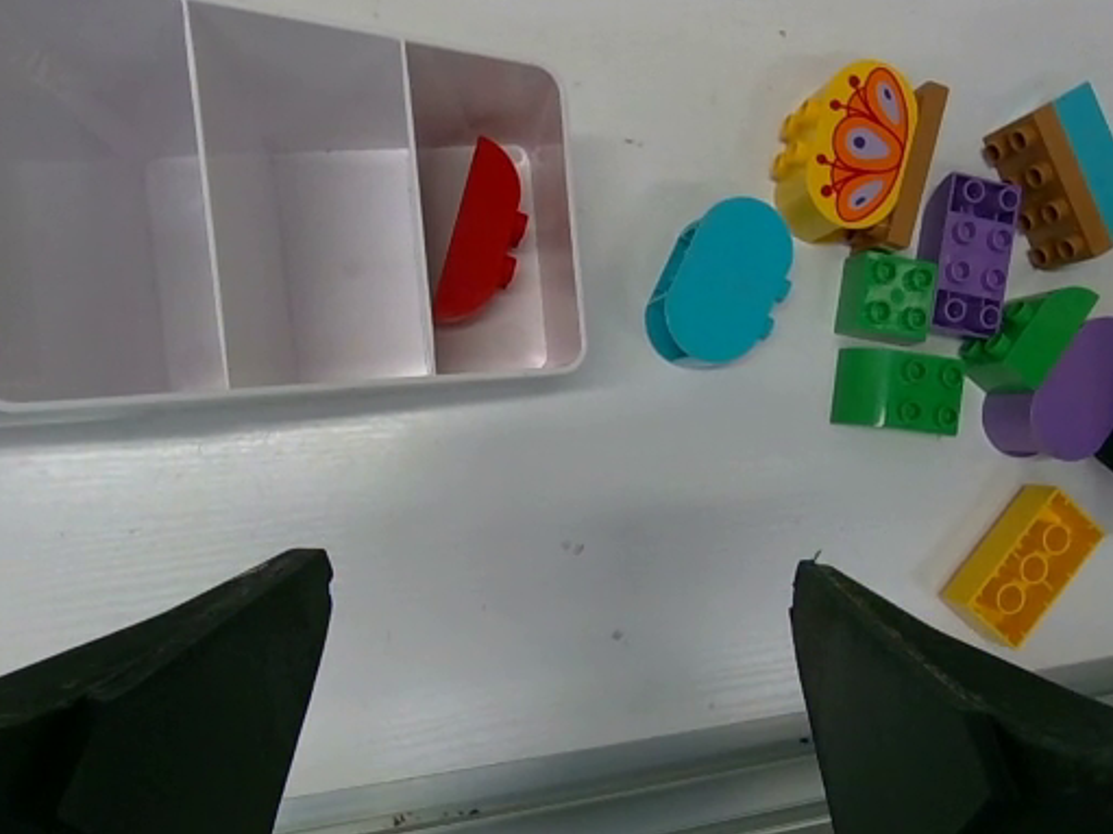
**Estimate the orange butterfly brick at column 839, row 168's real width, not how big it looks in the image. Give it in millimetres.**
50 millimetres

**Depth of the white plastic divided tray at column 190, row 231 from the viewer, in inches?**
12.0 inches

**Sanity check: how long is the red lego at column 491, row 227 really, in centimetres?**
5.7 centimetres

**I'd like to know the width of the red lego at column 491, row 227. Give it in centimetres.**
2.2 centimetres

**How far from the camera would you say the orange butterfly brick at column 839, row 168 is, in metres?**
0.317 metres

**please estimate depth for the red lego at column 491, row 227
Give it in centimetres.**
29.2 centimetres

